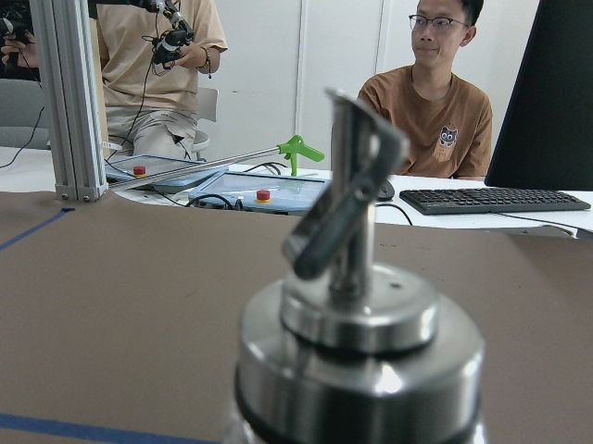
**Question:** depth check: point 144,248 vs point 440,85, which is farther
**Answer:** Point 440,85

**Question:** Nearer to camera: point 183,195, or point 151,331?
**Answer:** Point 151,331

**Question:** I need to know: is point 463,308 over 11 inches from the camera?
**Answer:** Yes

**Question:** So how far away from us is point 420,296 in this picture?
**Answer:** About 6.9 inches

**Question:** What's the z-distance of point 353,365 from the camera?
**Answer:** About 6.2 inches

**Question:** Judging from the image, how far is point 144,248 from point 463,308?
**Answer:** About 13.9 inches

